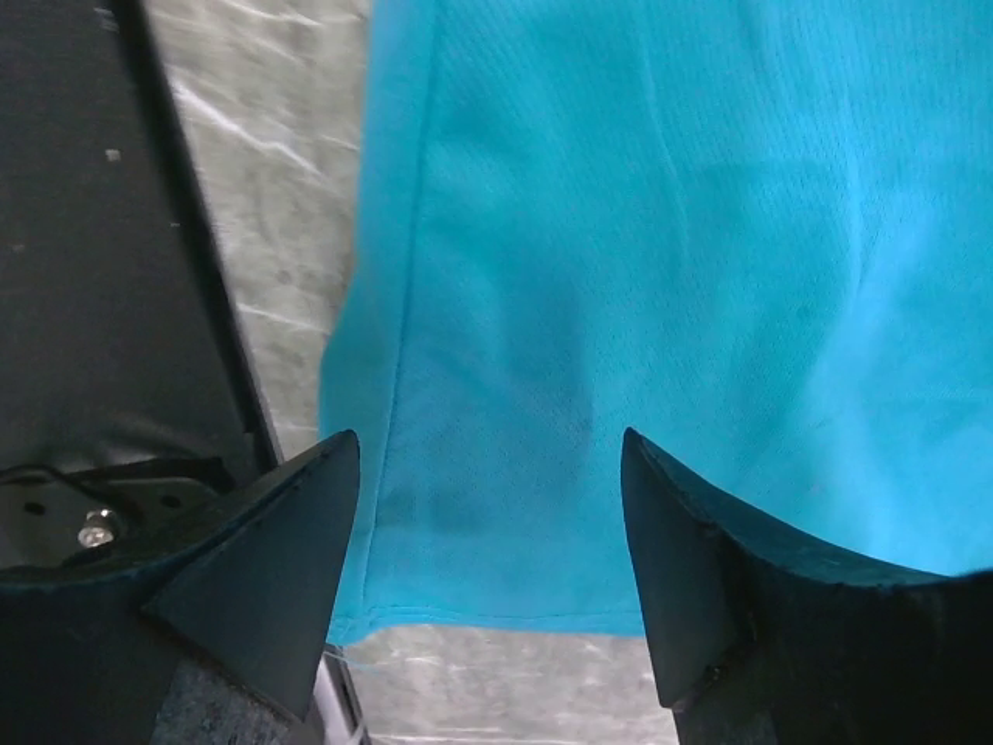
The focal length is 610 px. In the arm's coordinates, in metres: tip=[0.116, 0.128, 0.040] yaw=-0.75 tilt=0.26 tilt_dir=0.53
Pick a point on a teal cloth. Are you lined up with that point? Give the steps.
Teal cloth: pixel (694, 224)
Spot straight below the gripper: (482, 363)
Gap right in the image: about 0.055 m
Gap up in the image: about 0.041 m
Image right, in the arm's axes = (cos(yaw), sin(yaw)) = (cos(-0.75), sin(-0.75)) = (0.732, -0.682)
Image up, in the arm's axes = (-sin(yaw), cos(yaw)) = (0.682, 0.732)
Move = gap right * image right + gap up * image up = 0.055 * (0.732, -0.682) + 0.041 * (0.682, 0.732) = (0.068, -0.007) m
Target = tip + move = (0.116, 0.128) + (0.068, -0.007) = (0.184, 0.121) m
Length of the move = sqrt(0.068^2 + (-0.007)^2) = 0.068 m
Lined up (within 0.02 m)? 0.068 >= 0.02, so no
